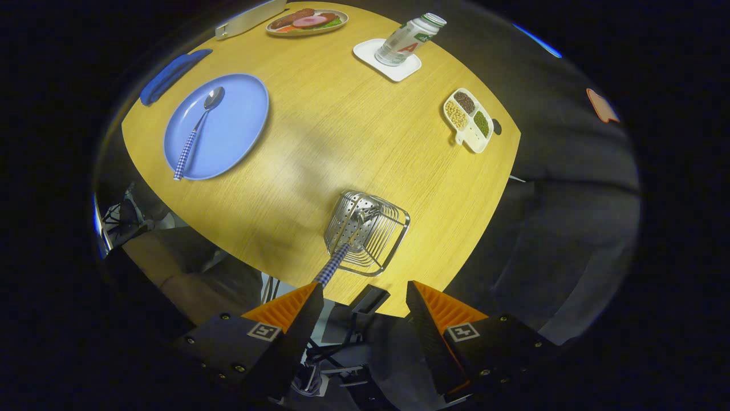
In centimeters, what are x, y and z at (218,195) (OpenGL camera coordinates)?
(-23.7, 3.1, -22.2)

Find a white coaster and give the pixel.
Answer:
(388, 64)

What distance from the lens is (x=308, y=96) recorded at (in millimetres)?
237

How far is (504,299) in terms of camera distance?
0.435 metres

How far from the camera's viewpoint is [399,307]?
359mm

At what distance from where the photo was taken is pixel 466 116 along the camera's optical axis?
31.6 centimetres

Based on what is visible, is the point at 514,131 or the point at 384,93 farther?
the point at 514,131

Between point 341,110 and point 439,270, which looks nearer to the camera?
point 341,110

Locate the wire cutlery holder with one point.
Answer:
(368,232)

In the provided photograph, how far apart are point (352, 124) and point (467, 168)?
0.258m

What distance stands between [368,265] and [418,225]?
124 mm

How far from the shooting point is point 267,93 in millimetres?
191

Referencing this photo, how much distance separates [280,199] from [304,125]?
0.136m

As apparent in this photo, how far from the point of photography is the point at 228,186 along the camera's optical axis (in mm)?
226

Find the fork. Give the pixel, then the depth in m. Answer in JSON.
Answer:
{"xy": [342, 251], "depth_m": 0.214}

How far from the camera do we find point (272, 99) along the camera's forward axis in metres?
0.219

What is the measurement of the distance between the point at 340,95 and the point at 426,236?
33.5 cm

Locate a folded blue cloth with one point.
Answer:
(170, 75)

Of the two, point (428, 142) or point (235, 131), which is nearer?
point (235, 131)

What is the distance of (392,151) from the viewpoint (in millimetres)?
301

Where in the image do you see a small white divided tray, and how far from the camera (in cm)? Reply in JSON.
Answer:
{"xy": [469, 119], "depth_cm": 32.0}

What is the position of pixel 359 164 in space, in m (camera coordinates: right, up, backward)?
(-0.016, 0.088, -0.288)

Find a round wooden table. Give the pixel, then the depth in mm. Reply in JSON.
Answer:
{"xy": [319, 148], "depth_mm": 264}
